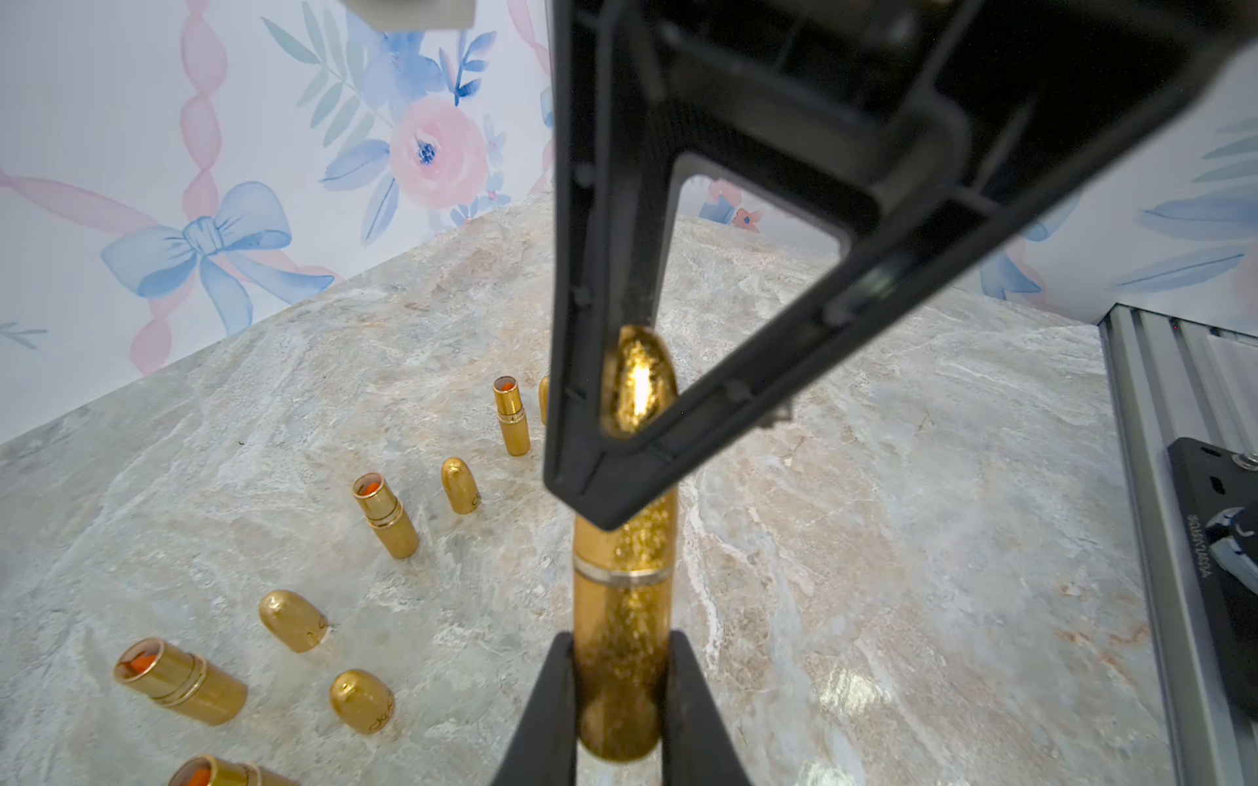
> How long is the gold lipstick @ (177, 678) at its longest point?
5.7cm.
